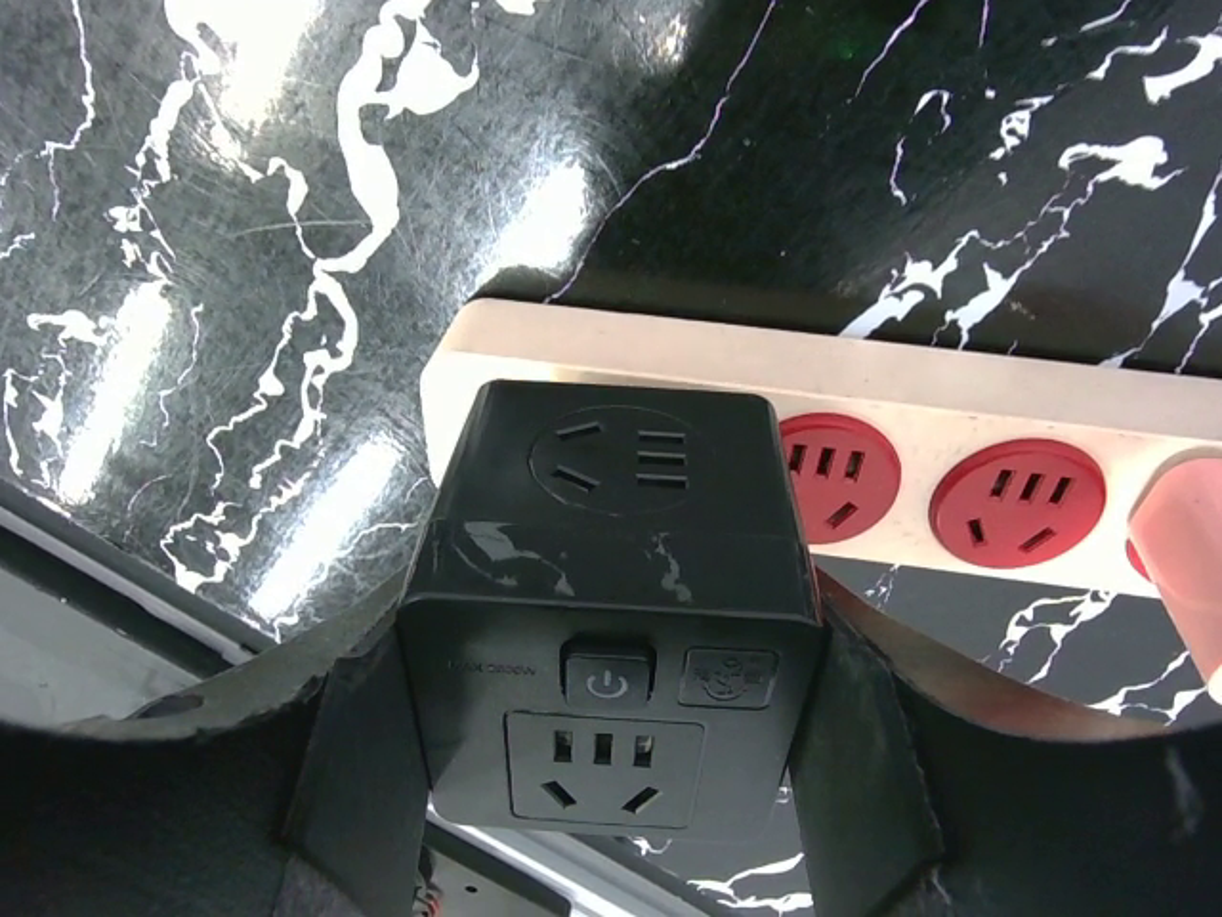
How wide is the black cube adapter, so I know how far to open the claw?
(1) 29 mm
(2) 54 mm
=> 2
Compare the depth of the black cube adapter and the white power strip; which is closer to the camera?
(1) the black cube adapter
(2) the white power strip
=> 1
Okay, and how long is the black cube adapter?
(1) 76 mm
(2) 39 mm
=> 1
